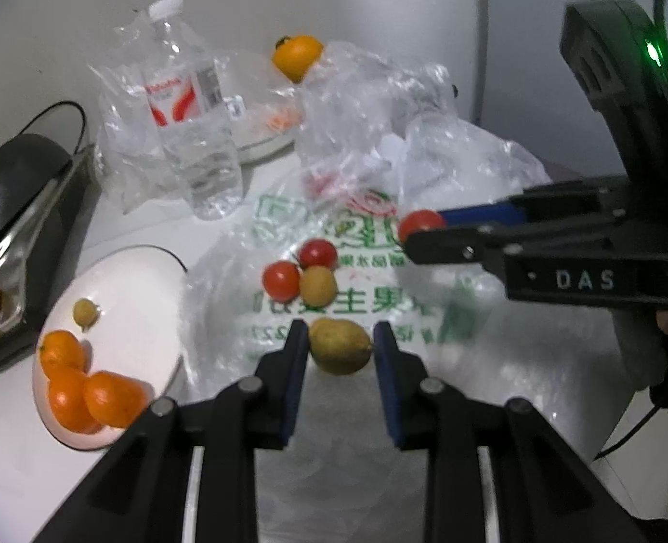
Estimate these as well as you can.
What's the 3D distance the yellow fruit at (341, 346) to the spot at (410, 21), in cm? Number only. 74.2
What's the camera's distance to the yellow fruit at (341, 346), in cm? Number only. 11.7
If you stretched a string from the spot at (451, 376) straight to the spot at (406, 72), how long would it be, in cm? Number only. 23.2
